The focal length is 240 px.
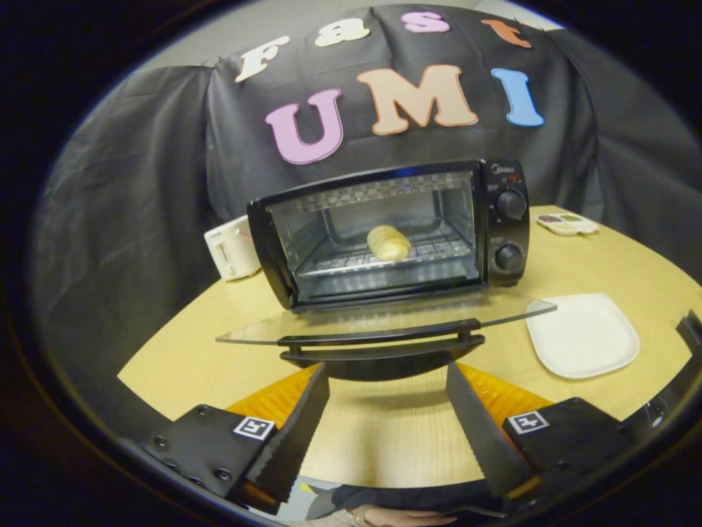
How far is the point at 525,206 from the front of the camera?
224mm

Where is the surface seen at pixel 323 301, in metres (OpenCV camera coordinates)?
(-0.041, 0.063, 0.347)

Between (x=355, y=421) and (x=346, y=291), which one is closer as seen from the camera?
(x=355, y=421)

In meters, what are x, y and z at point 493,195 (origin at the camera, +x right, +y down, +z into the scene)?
(0.162, -0.095, 0.233)

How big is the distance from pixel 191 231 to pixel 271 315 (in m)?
0.749

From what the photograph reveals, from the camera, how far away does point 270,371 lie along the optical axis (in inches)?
11.08

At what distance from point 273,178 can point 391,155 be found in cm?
44.9

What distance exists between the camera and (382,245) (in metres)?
0.312

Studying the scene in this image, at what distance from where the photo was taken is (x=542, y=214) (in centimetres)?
51.9

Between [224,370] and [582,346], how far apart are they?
18.91 inches

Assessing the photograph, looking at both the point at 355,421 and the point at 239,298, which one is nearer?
the point at 355,421

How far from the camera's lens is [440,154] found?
0.653 m

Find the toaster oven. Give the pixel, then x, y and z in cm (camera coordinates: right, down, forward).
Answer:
[390,230], at (5.6, -5.4, 33.8)

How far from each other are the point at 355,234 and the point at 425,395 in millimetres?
401

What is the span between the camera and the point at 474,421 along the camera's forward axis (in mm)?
73

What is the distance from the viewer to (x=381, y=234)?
33.3cm

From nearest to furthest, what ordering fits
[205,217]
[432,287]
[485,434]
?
[485,434] → [432,287] → [205,217]

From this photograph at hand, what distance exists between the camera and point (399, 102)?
1.928 feet
